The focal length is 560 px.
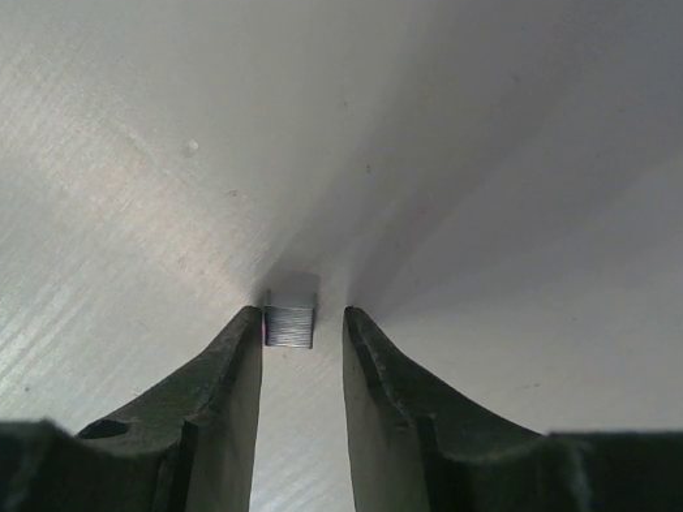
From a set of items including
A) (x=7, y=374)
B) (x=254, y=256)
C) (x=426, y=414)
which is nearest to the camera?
(x=426, y=414)

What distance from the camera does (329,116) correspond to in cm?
12.5

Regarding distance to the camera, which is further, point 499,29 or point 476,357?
point 476,357

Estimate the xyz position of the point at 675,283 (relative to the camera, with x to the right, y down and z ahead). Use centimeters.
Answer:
(8.3, 0.7, 14.4)

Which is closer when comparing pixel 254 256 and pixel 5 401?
pixel 254 256

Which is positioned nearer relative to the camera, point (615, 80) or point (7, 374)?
point (615, 80)

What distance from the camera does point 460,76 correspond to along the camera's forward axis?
0.121m

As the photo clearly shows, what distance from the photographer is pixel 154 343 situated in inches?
6.14

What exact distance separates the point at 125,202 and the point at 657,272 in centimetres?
13.3

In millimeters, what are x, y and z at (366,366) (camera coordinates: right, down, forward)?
(4, 20, 100)

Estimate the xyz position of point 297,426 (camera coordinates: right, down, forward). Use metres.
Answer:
(-0.014, 0.052, 0.170)

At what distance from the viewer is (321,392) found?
163 millimetres

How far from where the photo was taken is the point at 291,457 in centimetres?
17.6

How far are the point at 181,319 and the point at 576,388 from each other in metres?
0.112

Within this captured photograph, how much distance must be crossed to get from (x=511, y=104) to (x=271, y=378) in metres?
0.096

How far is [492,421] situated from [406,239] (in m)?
0.068

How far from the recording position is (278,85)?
12.2 centimetres

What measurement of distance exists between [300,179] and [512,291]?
61mm

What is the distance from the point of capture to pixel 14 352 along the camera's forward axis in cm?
15.9

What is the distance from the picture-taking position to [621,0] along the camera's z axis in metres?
0.114

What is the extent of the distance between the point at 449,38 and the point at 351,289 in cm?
6.4

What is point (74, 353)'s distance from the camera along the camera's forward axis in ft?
0.520

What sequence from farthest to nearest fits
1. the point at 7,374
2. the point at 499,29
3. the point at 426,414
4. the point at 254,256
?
1. the point at 7,374
2. the point at 254,256
3. the point at 499,29
4. the point at 426,414
